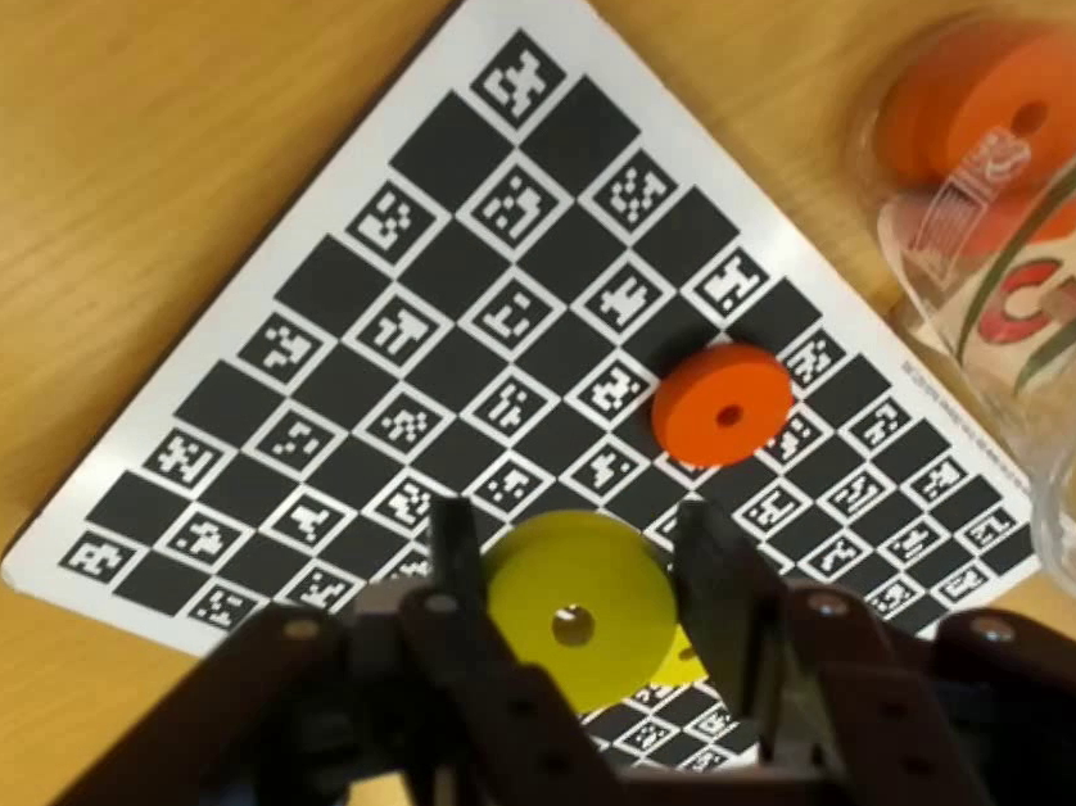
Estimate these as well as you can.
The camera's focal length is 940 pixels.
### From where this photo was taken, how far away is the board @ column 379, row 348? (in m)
Close to 0.226 m.

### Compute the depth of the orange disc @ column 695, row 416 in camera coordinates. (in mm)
Looks like 246 mm.

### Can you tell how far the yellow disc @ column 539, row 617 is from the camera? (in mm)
159 mm, roughly.

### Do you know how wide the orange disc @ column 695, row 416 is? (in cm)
Maybe 3.7 cm.

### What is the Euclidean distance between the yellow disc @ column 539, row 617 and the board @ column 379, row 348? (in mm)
Just about 89 mm.

